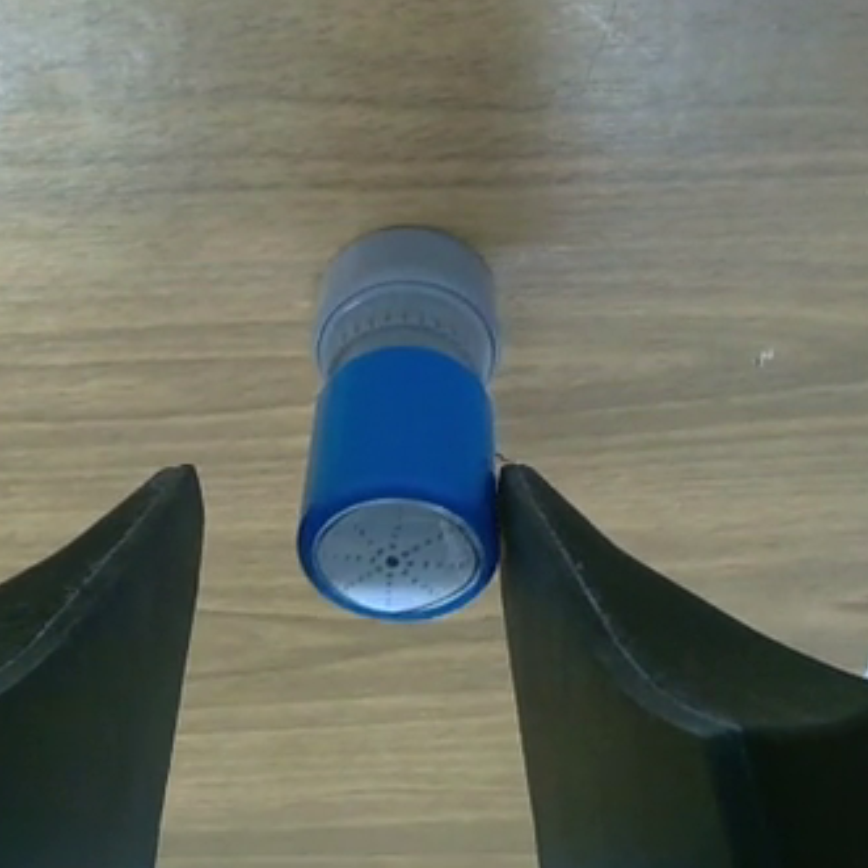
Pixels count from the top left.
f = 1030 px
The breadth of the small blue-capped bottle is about 25 millimeters.
